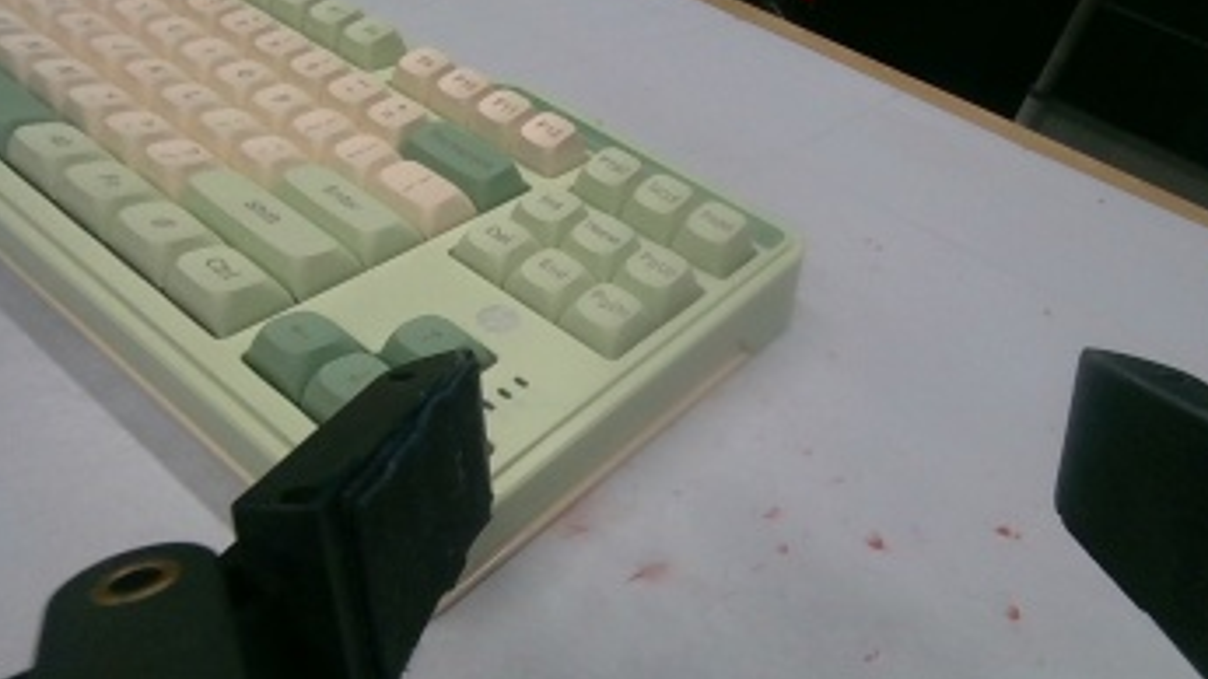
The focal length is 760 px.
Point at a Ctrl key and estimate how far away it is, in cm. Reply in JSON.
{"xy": [225, 292], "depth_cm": 16.7}
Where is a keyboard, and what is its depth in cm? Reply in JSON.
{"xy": [299, 208], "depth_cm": 19.9}
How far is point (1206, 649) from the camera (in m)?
0.076
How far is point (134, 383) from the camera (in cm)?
17.6
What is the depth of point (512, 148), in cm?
23.7
